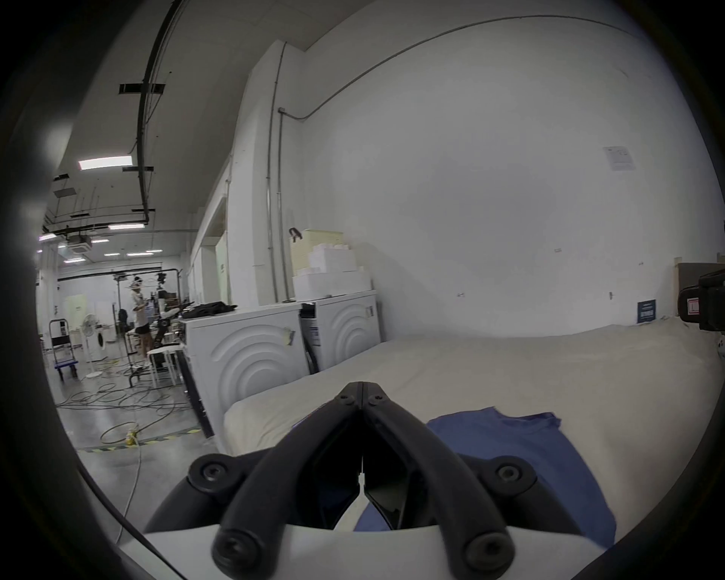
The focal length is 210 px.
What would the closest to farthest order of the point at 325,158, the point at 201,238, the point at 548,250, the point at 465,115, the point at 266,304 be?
the point at 548,250 → the point at 465,115 → the point at 266,304 → the point at 325,158 → the point at 201,238

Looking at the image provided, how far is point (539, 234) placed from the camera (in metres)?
0.910

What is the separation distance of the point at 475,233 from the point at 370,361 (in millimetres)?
967

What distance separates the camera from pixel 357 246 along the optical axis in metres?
1.779

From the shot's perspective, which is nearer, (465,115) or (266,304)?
(465,115)

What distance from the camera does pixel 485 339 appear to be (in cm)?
105.8

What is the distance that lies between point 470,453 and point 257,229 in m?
2.082

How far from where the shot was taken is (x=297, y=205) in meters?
2.103

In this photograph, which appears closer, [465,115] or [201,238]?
[465,115]

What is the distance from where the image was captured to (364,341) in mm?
1397

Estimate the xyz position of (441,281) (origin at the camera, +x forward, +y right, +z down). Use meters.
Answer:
(1.343, 0.517, -0.062)

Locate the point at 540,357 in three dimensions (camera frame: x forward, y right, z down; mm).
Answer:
(658, 733, 277)

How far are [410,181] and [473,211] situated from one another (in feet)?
1.680

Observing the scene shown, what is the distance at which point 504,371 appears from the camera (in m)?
0.643

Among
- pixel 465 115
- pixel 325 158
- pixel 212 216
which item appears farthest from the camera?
pixel 212 216

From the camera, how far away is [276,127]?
1.907 metres

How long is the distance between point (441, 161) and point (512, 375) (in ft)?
4.363

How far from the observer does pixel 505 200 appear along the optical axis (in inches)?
39.71

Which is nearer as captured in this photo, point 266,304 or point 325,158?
point 266,304

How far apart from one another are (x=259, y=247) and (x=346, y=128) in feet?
4.700

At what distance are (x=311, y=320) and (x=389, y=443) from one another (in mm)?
1108

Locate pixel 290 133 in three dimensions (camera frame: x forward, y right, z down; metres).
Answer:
(2.040, -0.884, -1.910)

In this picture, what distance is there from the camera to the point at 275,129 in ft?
6.211
